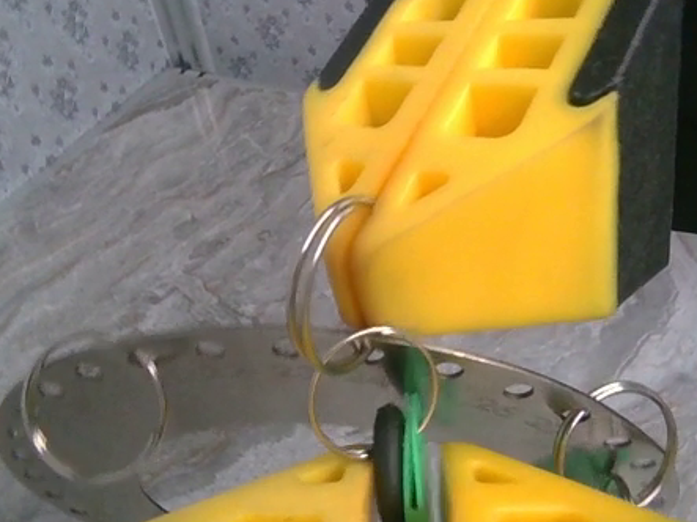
[request] More than 30 in between the camera and point [222, 466]?
(A) No (B) Yes
[reply] (A)
[request] If I'm looking through this camera, how far away is point [586, 134]?
(A) 2.9 in (B) 1.4 in
[reply] (A)
[request] Point [202, 47] — depth?
(A) 34.1 in (B) 56.7 in (C) 94.2 in (D) 20.5 in
[reply] (A)
[request] Camera-to-point [568, 253] range?
(A) 12.2 in (B) 6.2 in (C) 23.6 in (D) 3.2 in
[reply] (D)
[request] Report the depth value at point [431, 220].
(A) 4.3 in (B) 3.0 in
[reply] (B)
[request] Please report the distance between the lens and point [19, 279].
(A) 22.5 in (B) 11.5 in (C) 5.8 in (D) 44.1 in
[reply] (A)
[request] How far is point [222, 466] away from point [586, 134]?
(A) 27.4 in (B) 15.8 in
[reply] (B)
[request] does point [110, 239] sit further than 10 in away from the lens
(A) No (B) Yes
[reply] (B)
